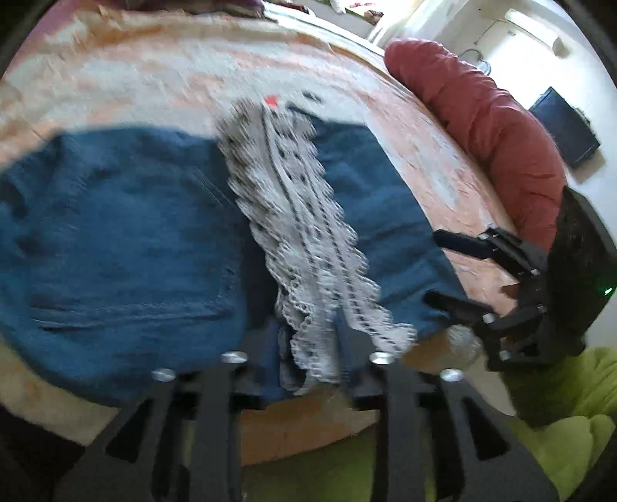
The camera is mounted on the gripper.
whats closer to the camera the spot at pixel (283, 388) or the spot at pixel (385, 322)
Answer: Between the spot at pixel (385, 322) and the spot at pixel (283, 388), the nearer to the camera turns out to be the spot at pixel (283, 388).
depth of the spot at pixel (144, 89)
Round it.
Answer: The photo places the spot at pixel (144, 89) at a depth of 7 in.
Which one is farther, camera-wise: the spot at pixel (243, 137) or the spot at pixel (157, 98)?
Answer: Of the spot at pixel (243, 137) and the spot at pixel (157, 98), the more remote from the camera is the spot at pixel (157, 98).
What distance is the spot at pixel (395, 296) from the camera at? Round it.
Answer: By my estimate, the spot at pixel (395, 296) is 6 in from the camera.
